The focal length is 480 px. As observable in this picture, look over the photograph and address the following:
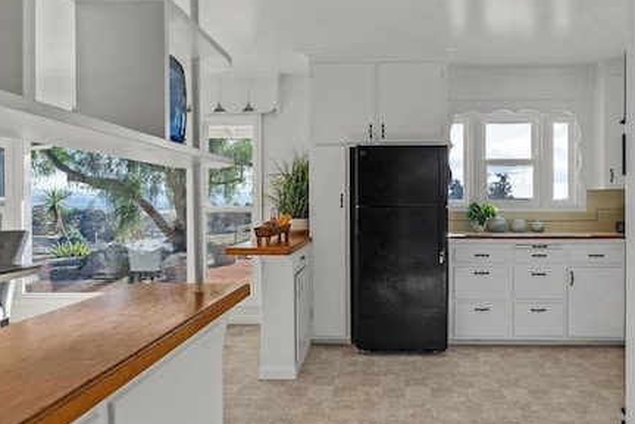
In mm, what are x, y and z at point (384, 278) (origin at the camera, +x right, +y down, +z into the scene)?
(545, 535, 3846)

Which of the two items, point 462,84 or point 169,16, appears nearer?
point 169,16

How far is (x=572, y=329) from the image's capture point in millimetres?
3961

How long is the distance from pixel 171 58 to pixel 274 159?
3.63 m

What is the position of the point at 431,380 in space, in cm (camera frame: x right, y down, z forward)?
(80, 116, 330)

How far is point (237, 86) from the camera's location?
4.81 meters

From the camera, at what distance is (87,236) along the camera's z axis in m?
5.15

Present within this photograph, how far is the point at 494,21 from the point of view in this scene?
129 inches

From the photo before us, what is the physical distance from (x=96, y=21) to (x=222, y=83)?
378 cm

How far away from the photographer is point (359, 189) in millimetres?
3834

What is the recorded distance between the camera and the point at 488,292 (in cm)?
403

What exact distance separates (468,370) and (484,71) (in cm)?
275

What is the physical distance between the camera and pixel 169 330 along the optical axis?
3.31 feet

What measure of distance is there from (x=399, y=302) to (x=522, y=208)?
165 centimetres

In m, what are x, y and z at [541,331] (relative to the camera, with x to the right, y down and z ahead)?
(1.93, 1.03, 3.99)

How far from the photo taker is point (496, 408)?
9.26ft

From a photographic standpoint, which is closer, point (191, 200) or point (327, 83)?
point (191, 200)

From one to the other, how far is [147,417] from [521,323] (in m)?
3.70

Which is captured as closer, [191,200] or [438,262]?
[191,200]

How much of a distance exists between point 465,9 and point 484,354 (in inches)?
104

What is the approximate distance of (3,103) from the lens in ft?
1.96

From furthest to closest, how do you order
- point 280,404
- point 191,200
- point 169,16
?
point 280,404 → point 191,200 → point 169,16

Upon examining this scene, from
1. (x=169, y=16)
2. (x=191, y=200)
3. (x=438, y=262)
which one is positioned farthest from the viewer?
(x=438, y=262)
